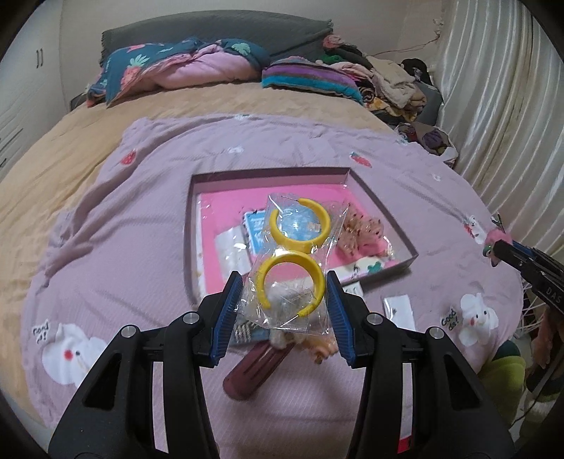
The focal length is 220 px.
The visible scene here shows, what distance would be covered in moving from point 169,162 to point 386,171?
504mm

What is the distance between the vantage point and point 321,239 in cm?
11.9

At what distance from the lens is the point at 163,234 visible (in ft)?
0.91

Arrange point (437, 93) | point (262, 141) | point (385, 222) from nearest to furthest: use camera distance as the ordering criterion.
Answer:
point (385, 222), point (262, 141), point (437, 93)

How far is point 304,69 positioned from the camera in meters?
0.98

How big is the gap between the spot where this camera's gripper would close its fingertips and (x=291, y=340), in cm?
10.5

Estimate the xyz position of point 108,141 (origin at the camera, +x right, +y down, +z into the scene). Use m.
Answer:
(-0.548, -0.264, 0.485)

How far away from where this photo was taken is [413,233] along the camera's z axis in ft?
1.16

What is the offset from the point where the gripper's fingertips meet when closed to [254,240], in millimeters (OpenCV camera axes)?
(-37, -14, 164)

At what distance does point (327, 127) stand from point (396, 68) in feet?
5.33

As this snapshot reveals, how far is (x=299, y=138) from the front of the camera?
0.54m

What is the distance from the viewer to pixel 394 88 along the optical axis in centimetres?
133.9

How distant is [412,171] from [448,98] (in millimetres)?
1608

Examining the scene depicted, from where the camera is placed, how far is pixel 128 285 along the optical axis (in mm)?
216

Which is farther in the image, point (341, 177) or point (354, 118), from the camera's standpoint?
point (354, 118)

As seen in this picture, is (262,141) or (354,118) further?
(354,118)

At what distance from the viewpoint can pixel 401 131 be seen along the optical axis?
143.5 centimetres

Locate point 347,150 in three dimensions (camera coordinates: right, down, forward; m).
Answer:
(0.175, -0.198, 0.540)

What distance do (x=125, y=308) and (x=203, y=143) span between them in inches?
15.35

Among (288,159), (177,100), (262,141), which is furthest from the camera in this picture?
(177,100)

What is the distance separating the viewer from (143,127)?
48.1 cm

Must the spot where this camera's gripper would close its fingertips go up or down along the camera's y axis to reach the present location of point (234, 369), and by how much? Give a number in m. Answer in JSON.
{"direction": "down", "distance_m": 0.104}

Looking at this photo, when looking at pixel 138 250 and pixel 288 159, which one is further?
pixel 288 159

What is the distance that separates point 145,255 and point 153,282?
46 mm

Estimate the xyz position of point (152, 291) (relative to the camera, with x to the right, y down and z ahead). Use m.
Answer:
(-0.155, 0.079, 0.219)

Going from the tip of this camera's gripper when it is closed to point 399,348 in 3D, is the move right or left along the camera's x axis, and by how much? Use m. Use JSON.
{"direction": "right", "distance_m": 0.040}

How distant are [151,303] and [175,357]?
199mm
